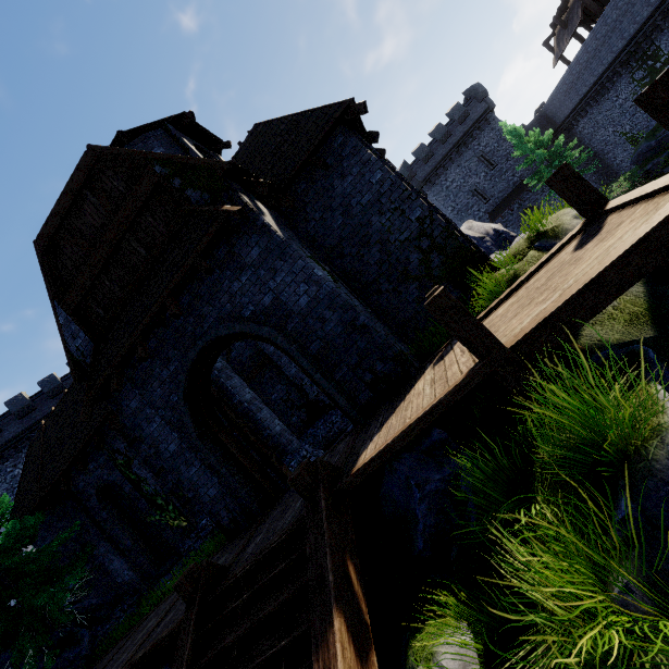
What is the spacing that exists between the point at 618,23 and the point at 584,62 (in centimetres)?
473

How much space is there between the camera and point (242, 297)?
7737 mm

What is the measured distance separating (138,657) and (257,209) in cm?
872

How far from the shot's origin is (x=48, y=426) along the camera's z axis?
1592 centimetres

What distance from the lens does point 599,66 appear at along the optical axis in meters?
26.9

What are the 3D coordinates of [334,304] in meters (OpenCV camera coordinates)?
(0.01, -0.63, 7.15)

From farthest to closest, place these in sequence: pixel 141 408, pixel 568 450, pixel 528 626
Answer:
pixel 141 408
pixel 568 450
pixel 528 626

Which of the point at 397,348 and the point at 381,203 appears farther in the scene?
the point at 381,203

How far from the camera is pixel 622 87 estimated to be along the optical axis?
90.0 ft

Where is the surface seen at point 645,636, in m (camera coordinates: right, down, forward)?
(1.84, 1.79, 2.06)

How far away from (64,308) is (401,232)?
910 cm

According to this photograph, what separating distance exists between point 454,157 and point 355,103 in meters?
34.4

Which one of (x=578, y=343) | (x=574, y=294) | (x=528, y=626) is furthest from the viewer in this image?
(x=578, y=343)

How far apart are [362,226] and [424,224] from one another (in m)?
1.70

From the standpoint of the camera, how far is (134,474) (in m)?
13.0

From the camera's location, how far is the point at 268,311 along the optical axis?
25.0ft

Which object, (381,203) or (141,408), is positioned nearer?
(141,408)

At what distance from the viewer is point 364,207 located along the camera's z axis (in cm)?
968

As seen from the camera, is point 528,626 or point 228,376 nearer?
point 528,626

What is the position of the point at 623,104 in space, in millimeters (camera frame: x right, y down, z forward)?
(24178, -19191, 28688)

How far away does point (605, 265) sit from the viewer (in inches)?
143

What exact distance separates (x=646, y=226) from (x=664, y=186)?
4.19 feet

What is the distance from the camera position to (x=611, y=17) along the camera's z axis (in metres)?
23.2
